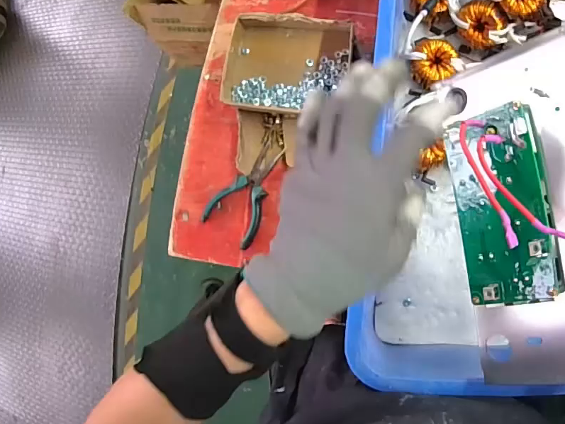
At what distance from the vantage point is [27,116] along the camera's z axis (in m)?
1.770

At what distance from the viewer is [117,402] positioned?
27.2 centimetres

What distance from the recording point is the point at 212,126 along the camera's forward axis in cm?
66.8

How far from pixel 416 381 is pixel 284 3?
59.8 cm

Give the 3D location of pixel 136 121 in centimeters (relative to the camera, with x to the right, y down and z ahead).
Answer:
(-57.5, -33.7, 159.8)

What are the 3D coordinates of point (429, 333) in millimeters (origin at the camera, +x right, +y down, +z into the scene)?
(189, 164, 536)

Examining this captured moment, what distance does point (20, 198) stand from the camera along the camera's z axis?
1.714 metres

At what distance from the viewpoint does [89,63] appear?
66.62 inches

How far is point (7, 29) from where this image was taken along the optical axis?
1.901 meters

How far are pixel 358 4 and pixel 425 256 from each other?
1.362 ft

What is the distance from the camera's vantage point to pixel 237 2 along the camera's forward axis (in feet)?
2.266

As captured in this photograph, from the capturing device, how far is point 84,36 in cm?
175.3

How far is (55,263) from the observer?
1637 millimetres

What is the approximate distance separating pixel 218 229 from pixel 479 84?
429mm

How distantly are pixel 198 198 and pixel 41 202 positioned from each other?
1384 mm

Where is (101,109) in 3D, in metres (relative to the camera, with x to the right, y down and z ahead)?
(-0.768, -0.408, 1.662)
